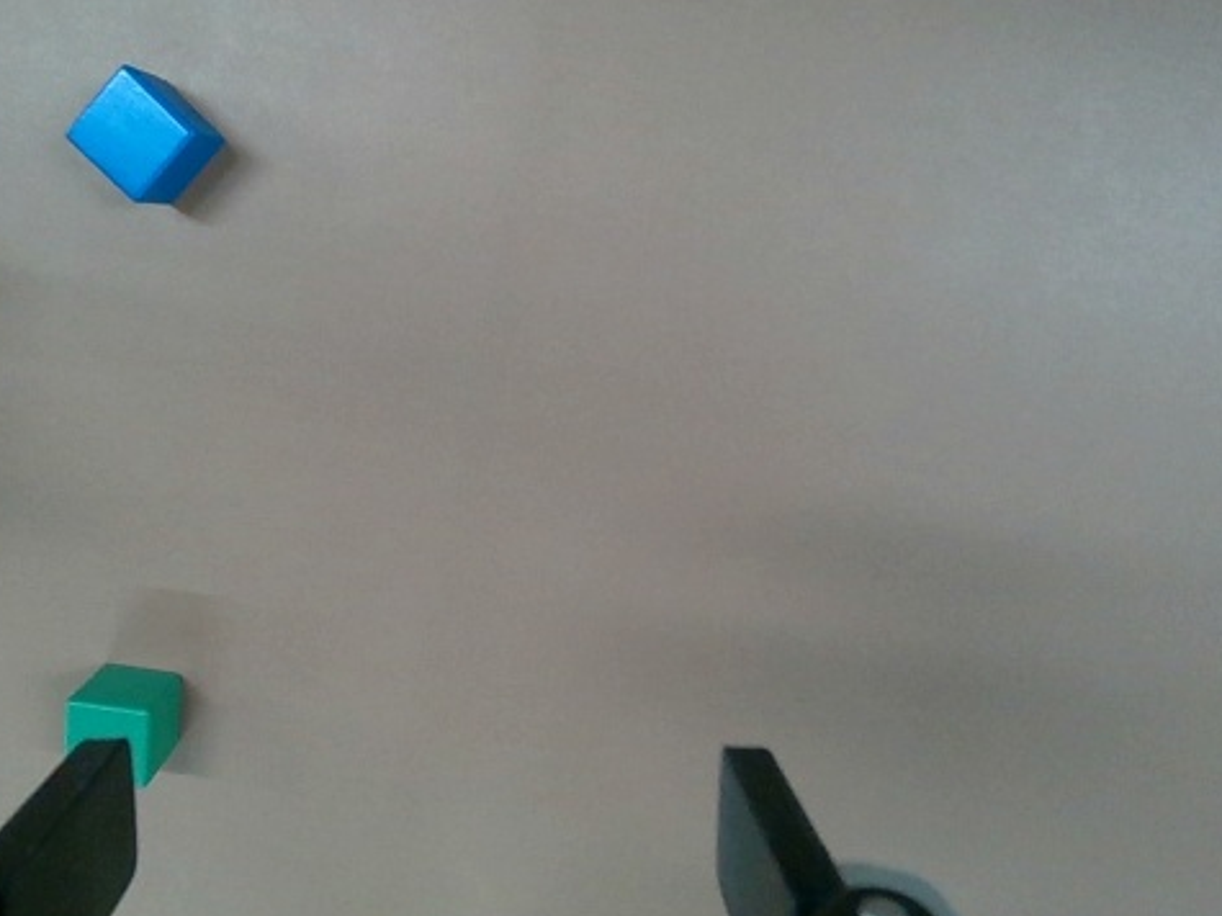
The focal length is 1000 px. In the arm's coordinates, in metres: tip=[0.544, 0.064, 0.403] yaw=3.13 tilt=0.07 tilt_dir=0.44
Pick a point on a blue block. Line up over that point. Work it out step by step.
Blue block: pixel (140, 132)
Going straight down, the gripper lands at: (521, 407)
Gap right in the picture ≈ -0.189 m
Gap up in the picture ≈ 0.151 m
Picture right, in the arm's axes = (cos(yaw), sin(yaw)) = (cos(3.13), sin(3.13)) = (-1.000, 0.012)
Picture up, in the arm's axes = (-sin(yaw), cos(yaw)) = (-0.012, -1.000)
Move = gap right * picture right + gap up * picture up = -0.189 * (-1.000, 0.012) + 0.151 * (-0.012, -1.000) = (0.187, -0.153) m
Target = tip + move = (0.544, 0.064) + (0.187, -0.153) = (0.731, -0.089) m
Distance to move = sqrt(0.187^2 + (-0.153)^2) = 0.242 m
Lined up to begin with (within 0.02 m)? 0.242 >= 0.02, so no
